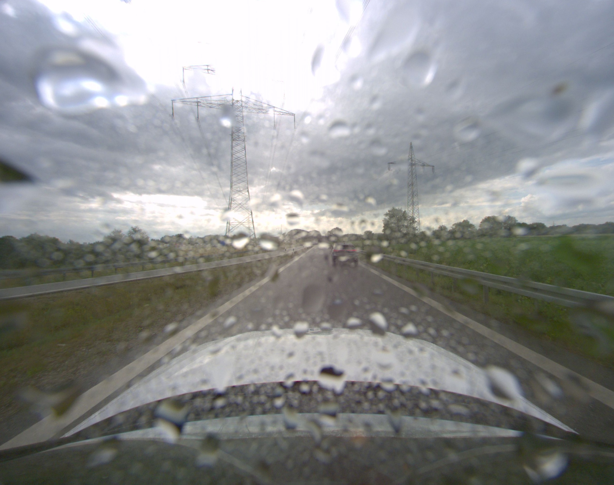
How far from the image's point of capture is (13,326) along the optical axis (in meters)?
5.06

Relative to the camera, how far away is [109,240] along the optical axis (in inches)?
2393

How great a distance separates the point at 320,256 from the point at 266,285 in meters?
6.54

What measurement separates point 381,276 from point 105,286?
11.1m

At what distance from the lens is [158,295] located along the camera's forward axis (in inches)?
322

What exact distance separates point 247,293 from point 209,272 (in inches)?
268

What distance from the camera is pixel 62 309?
20.2 ft

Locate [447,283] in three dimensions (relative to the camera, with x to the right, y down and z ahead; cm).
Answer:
(436, 134, 733)

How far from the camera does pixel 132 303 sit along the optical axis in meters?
7.16

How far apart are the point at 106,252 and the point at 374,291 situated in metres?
79.2

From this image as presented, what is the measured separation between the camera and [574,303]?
3.53 metres

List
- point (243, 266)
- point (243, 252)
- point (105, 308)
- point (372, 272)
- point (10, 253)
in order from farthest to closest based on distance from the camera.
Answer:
point (10, 253)
point (243, 252)
point (243, 266)
point (372, 272)
point (105, 308)

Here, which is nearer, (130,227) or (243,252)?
(243,252)

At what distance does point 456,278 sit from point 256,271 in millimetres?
9633

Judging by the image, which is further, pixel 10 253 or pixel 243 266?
pixel 10 253

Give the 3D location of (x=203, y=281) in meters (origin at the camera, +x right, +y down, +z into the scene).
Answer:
(-4.98, 1.84, 10.58)

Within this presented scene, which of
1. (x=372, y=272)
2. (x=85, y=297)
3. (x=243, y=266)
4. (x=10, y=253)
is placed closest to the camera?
(x=85, y=297)

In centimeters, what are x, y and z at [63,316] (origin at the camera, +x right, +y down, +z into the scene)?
(-621, 187, 576)

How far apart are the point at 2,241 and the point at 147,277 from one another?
7810 centimetres

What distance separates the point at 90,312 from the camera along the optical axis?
609cm

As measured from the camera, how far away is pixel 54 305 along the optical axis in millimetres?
6263

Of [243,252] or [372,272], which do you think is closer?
[372,272]

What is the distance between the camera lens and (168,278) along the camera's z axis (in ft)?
35.1
